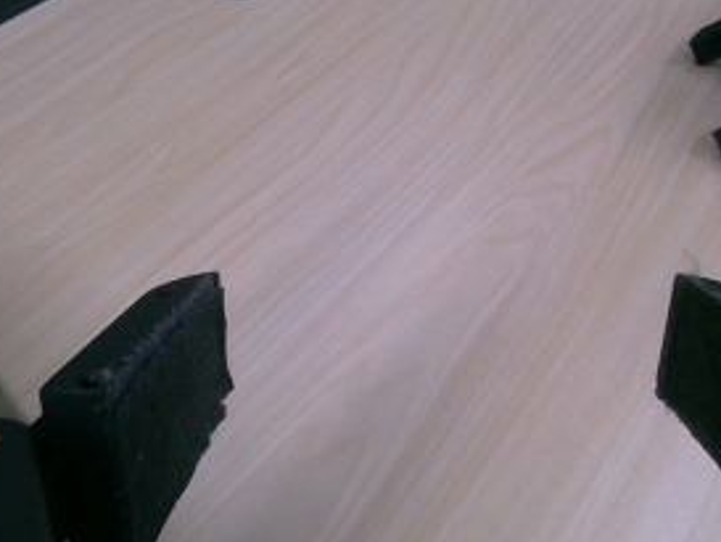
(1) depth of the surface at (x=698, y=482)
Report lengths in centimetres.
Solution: 23.8cm or so.
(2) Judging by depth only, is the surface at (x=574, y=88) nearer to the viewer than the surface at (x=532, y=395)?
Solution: nope
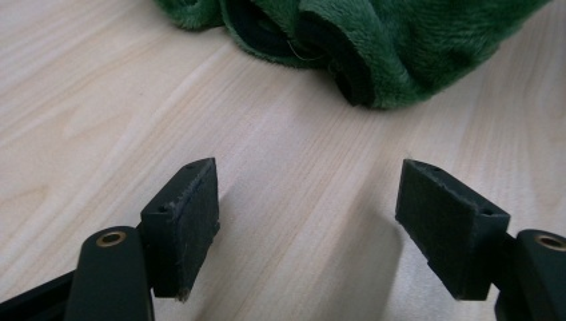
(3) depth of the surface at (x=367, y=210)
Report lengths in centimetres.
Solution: 11.1cm or so.
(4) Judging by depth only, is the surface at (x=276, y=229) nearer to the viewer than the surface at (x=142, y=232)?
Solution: nope
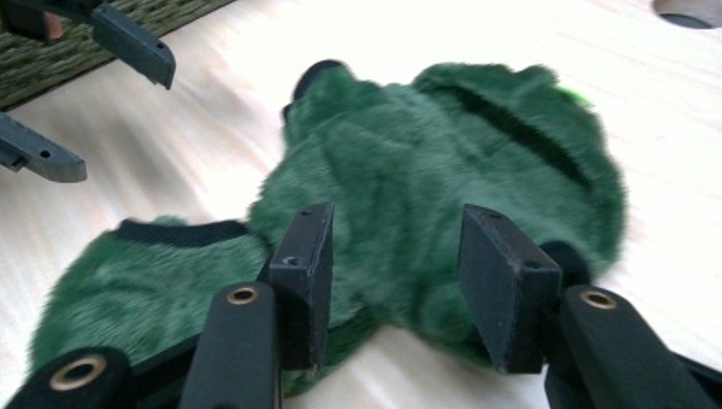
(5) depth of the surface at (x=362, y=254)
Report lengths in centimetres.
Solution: 15.3cm or so.
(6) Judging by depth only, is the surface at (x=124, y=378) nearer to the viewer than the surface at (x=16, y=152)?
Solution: yep
